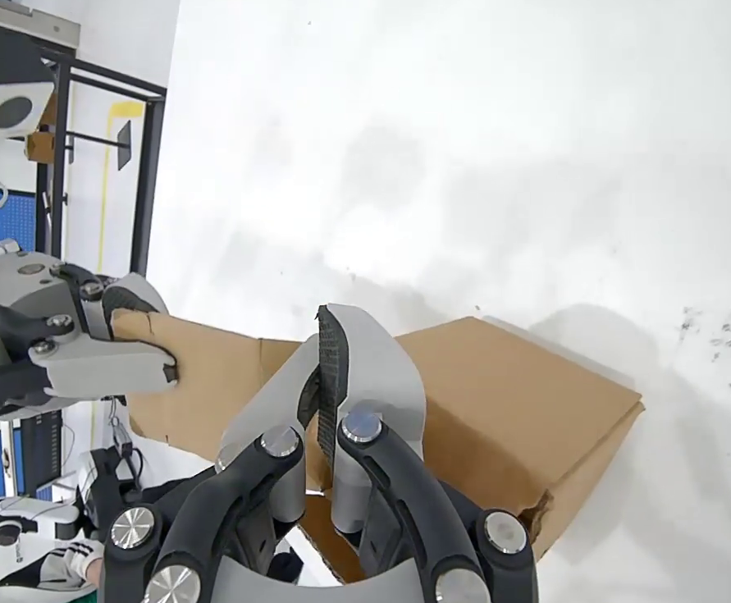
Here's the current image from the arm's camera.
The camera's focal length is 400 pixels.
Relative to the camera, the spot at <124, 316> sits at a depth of 15.4 centimetres.
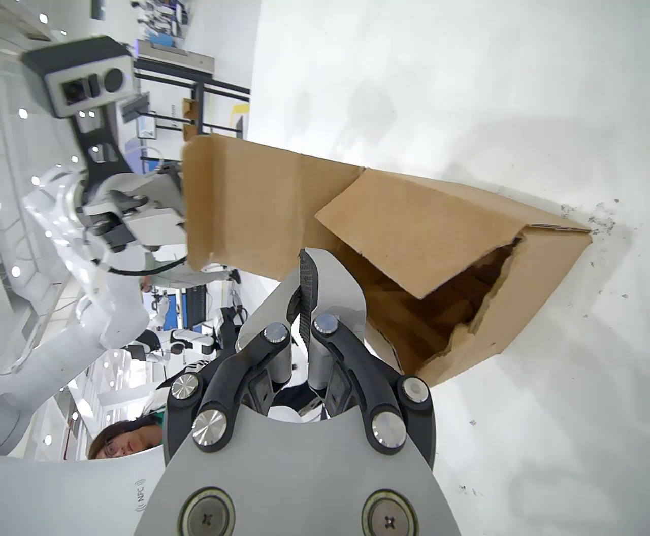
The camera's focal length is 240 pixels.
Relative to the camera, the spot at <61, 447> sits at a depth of 347.1 centimetres.
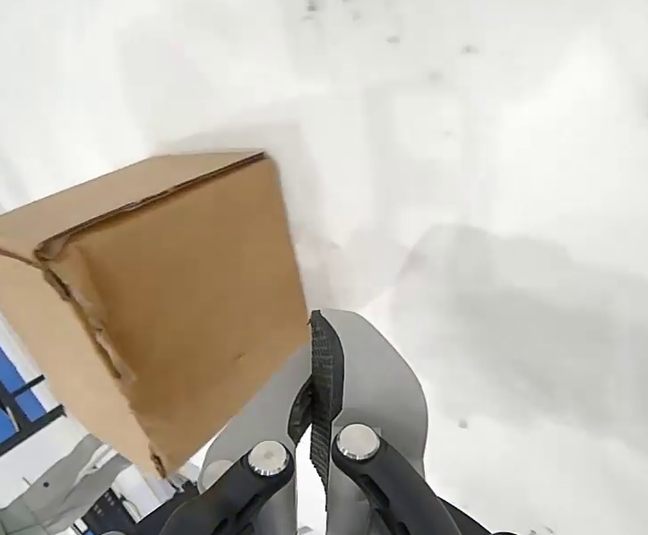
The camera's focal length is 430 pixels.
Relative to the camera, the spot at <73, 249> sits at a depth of 10.6 centimetres.
